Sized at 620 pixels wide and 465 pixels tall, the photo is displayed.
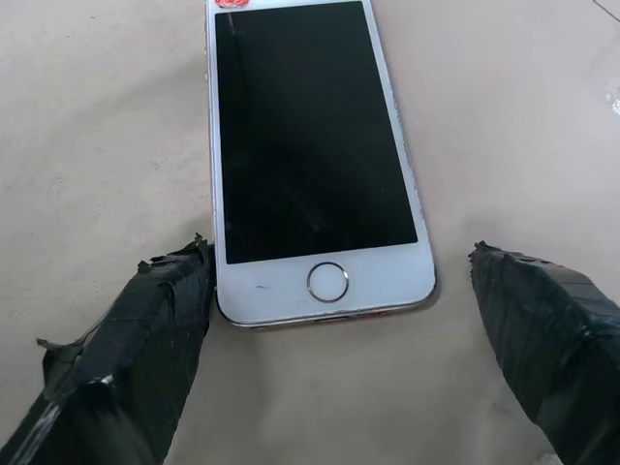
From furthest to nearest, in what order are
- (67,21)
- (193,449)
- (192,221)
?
(67,21), (192,221), (193,449)

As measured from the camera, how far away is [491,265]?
8.5cm

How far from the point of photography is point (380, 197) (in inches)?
3.94

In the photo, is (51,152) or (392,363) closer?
(392,363)

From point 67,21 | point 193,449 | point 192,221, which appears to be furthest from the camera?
point 67,21

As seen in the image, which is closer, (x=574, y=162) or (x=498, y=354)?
(x=498, y=354)

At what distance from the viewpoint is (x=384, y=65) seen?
116 millimetres

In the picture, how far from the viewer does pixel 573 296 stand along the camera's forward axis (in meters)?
0.06

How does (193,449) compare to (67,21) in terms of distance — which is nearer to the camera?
(193,449)

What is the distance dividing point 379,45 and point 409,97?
0.02m

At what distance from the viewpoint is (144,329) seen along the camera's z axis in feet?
0.20

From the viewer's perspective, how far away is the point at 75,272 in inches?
3.98

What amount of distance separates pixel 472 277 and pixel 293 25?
0.303ft

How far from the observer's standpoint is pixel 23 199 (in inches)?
4.31

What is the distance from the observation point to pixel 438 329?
0.292 ft

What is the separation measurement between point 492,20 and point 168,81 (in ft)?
0.35

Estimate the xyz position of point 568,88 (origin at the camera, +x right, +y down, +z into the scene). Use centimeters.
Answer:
(8.0, -4.3, 11.4)

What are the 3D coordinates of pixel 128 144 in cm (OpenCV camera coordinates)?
(-5.4, -2.6, 11.5)

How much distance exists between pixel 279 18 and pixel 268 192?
0.06 meters

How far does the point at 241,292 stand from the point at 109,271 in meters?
0.04

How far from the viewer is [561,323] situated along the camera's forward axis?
0.06 meters

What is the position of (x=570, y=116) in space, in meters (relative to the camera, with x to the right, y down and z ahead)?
(0.078, -0.034, 0.111)

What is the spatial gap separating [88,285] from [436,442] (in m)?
0.09
